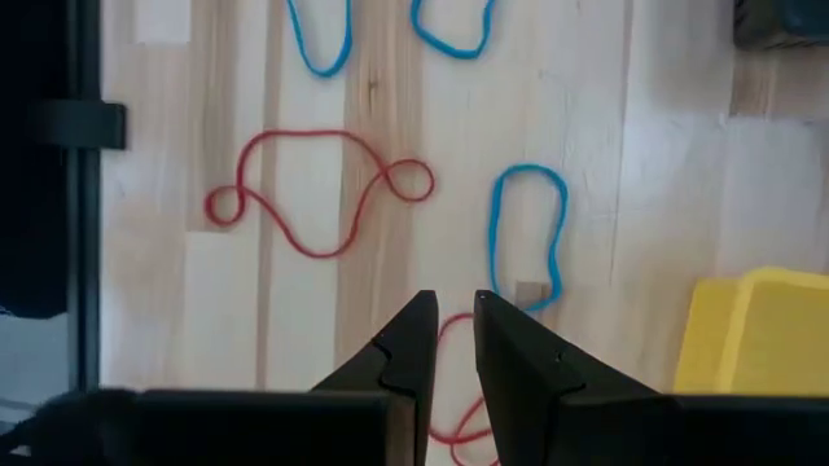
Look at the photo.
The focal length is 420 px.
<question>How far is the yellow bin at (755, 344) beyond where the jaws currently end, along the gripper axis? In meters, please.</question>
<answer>0.049</answer>
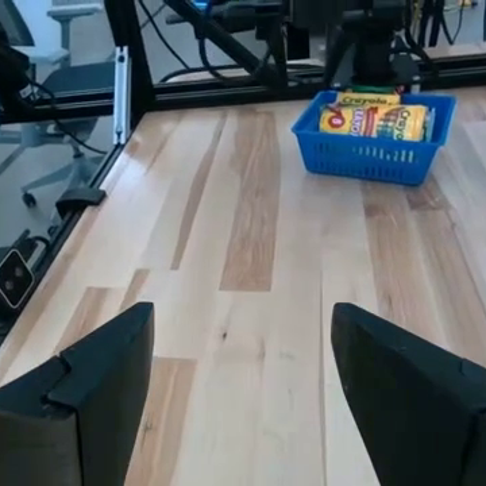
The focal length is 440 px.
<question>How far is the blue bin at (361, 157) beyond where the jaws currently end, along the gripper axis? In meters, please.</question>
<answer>0.378</answer>
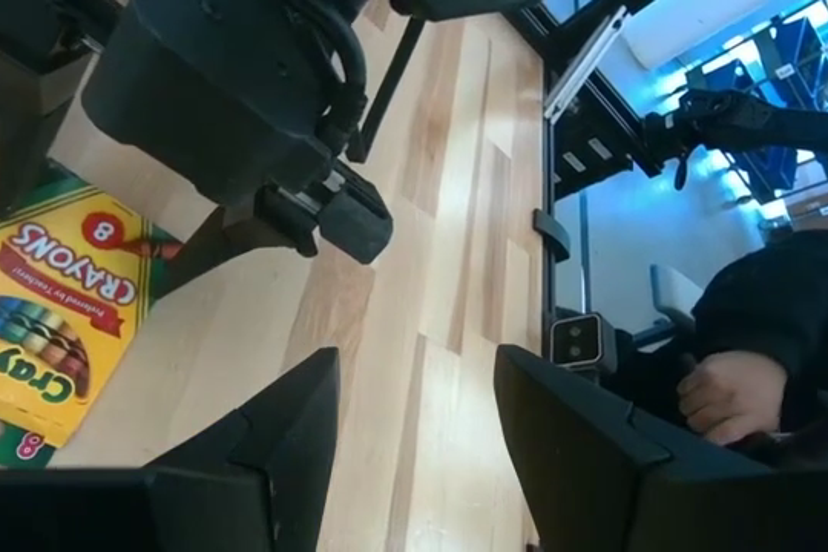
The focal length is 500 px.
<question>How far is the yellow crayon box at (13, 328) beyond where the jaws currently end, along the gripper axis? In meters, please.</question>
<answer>0.069</answer>
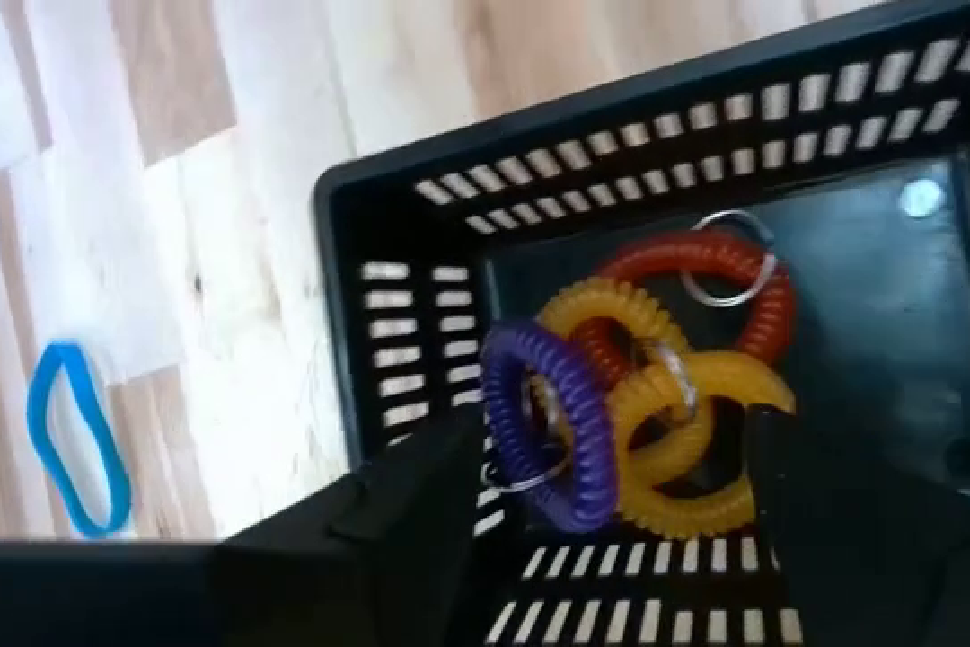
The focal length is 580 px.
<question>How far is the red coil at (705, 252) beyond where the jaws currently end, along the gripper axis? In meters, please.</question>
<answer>0.045</answer>
